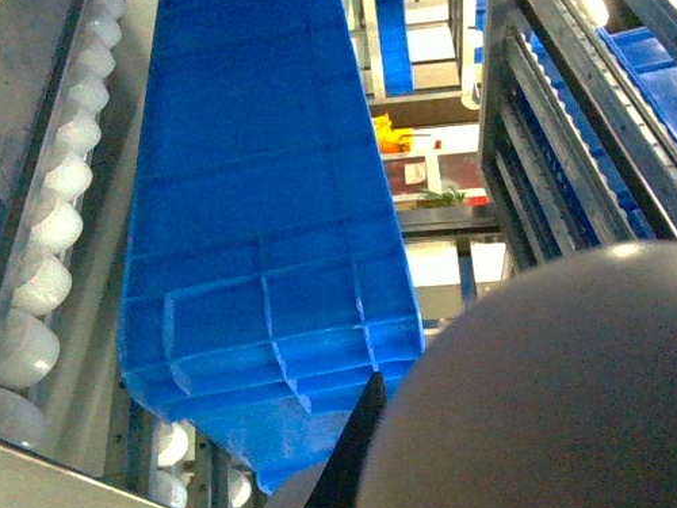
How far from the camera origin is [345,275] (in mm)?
283

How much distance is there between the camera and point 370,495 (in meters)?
0.07

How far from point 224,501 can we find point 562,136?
864 millimetres

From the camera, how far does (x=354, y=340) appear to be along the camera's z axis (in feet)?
0.90

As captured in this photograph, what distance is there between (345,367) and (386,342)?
1.07 inches

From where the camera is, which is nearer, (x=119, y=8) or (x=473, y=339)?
(x=473, y=339)

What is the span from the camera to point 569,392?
5.8 centimetres

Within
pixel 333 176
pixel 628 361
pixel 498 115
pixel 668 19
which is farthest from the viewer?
pixel 498 115

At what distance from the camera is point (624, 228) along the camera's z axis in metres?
0.82

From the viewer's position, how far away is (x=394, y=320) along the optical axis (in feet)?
0.87

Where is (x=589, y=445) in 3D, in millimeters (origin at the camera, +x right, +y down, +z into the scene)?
(26, 20, 54)

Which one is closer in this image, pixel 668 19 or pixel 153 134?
pixel 153 134

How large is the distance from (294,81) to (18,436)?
10.93 inches

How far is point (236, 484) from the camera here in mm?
431

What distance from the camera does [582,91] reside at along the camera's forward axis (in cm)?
88.1

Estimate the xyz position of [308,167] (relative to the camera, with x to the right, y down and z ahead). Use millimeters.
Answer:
(-18, -53, 336)

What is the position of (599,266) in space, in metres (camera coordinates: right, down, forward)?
(0.034, 0.002, 0.068)

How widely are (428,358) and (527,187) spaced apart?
1.33 metres

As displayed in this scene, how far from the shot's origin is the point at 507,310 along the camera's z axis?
0.229 ft

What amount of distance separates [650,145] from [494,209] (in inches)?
30.84

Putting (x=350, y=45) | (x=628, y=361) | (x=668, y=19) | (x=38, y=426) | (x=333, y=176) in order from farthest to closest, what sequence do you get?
1. (x=668, y=19)
2. (x=350, y=45)
3. (x=333, y=176)
4. (x=38, y=426)
5. (x=628, y=361)

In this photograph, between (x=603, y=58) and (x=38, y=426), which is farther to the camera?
(x=603, y=58)

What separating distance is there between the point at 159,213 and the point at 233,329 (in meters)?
0.10
